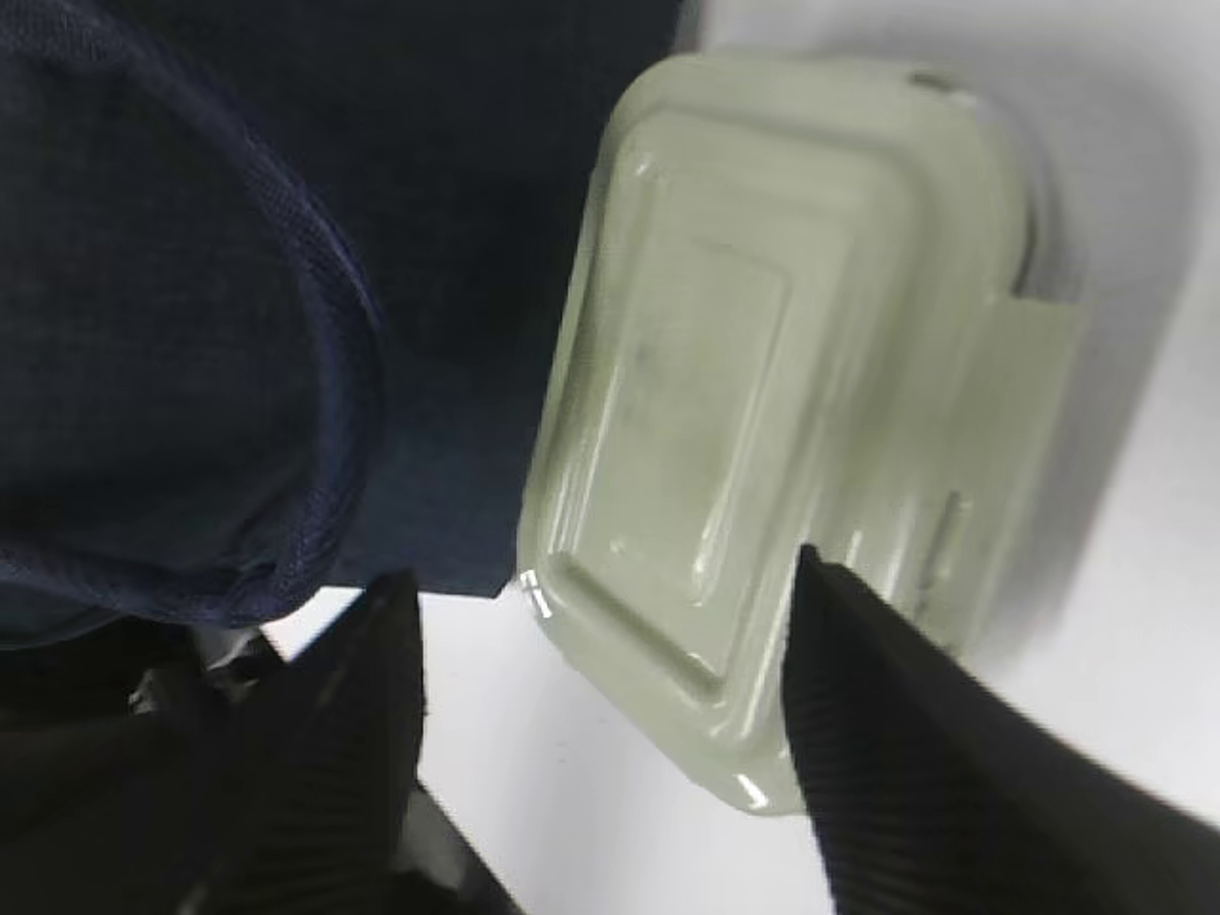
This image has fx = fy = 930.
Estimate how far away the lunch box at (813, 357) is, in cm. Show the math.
Real size ≈ 13.9 cm
Opposite edges: (719, 797), (878, 61)
Apparent size = √((878 - 719)² + (797 - 61)²) = 753 px
Distance from the camera = focal length × real size / apparent size = 930 × 13.9 / 753 = 17.2 cm
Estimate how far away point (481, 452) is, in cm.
27.2
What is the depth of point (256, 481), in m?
0.230
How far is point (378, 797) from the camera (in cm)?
9.9
